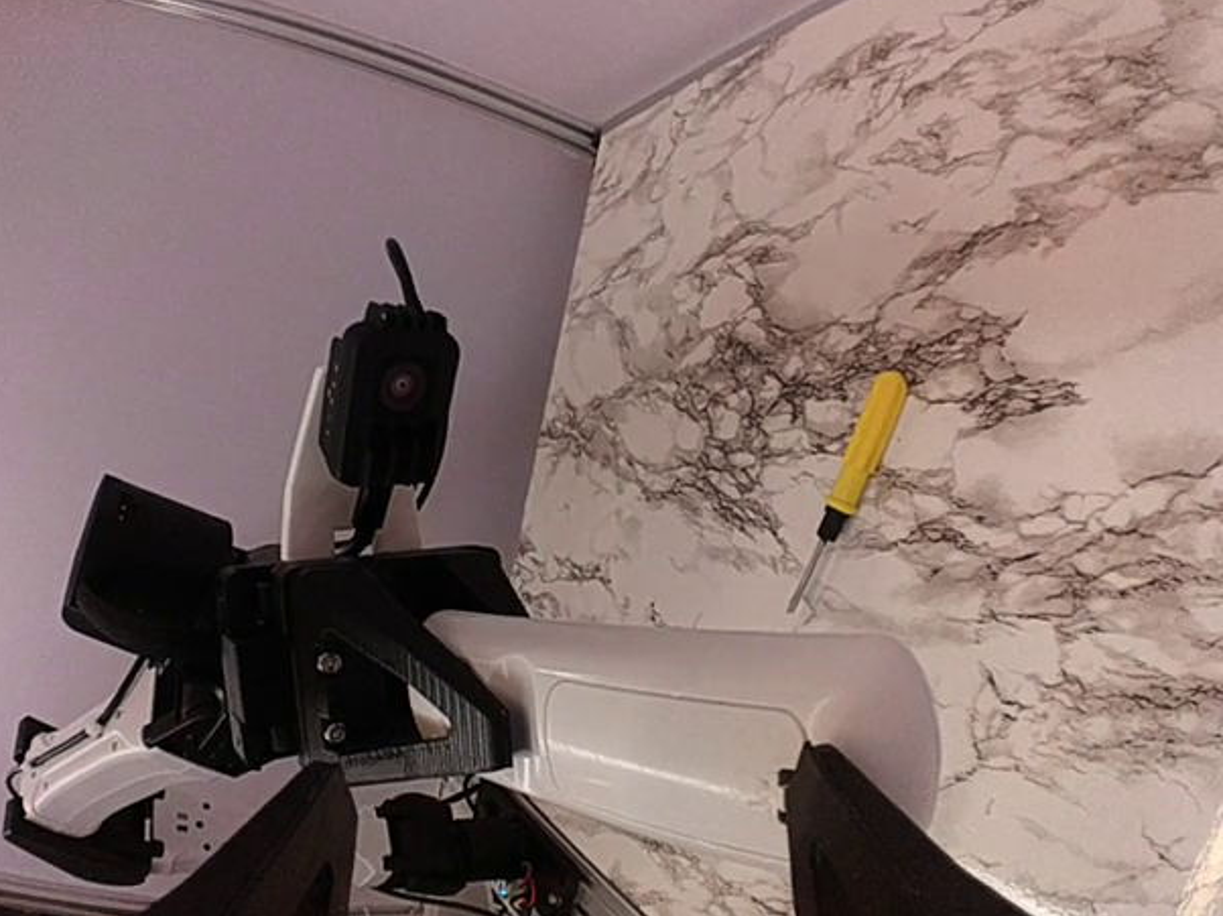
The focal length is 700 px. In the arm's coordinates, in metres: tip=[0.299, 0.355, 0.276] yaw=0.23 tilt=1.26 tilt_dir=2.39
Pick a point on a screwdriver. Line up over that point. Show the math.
Screwdriver: pixel (872, 435)
Going straight down, the gripper lands at: (715, 781)
Gap right in the picture ≈ -0.098 m (measured parallel to the ground, though from here the point appears right of the landing spot)
Gap up in the picture ≈ 0.162 m
Picture right, in the arm's axes = (cos(yaw), sin(yaw)) = (cos(0.23), sin(0.23)) = (0.974, 0.228)
Picture up, in the arm's axes = (-sin(yaw), cos(yaw)) = (-0.228, 0.974)
Move = gap right × picture right + gap up × picture up = -0.098 × (0.974, 0.228) + 0.162 × (-0.228, 0.974) = (-0.132, 0.135) m
New position = tip + move = (0.299, 0.355) + (-0.132, 0.135) = (0.167, 0.490) m
Distance to move = √((-0.132)² + 0.135²) = 0.189 m
Lined up to begin with (within 0.02 m)? 0.189 ≥ 0.02, so no
